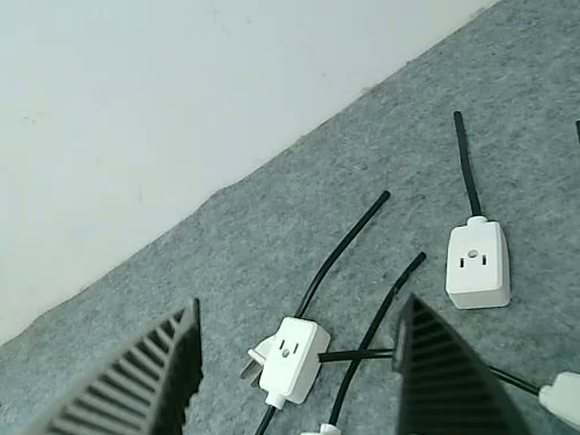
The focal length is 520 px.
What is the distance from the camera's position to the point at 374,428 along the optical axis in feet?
0.940

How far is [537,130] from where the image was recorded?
0.367 meters

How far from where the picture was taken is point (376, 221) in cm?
39.6

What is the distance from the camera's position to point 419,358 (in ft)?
0.336

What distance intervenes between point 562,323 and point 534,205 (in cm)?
8.4

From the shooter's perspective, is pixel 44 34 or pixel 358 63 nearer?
pixel 44 34

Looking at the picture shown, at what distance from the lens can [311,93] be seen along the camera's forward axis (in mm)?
516

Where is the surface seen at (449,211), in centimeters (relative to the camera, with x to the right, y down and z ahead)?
(10.8, -0.4, 36.3)

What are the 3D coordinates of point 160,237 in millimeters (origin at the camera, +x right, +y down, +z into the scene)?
(-144, 23, 571)

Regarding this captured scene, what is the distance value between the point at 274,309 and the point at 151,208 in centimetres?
22.3

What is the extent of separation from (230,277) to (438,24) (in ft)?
1.002

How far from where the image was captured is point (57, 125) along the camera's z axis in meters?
0.479

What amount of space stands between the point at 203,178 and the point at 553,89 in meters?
0.324

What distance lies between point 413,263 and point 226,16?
0.274 m

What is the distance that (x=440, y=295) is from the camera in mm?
322

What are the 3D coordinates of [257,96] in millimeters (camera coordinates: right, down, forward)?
(-32, -118, 507)

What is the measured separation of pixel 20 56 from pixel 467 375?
464mm

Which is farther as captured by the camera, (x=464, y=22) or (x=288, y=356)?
(x=464, y=22)

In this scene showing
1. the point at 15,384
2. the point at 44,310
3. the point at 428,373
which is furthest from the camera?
the point at 44,310

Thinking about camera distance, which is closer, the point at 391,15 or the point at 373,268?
the point at 373,268

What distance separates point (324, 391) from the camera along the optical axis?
1.051 ft

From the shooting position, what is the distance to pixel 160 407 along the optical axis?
0.288 ft

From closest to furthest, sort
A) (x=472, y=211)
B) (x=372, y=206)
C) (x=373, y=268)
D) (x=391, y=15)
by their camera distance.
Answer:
(x=472, y=211) < (x=373, y=268) < (x=372, y=206) < (x=391, y=15)
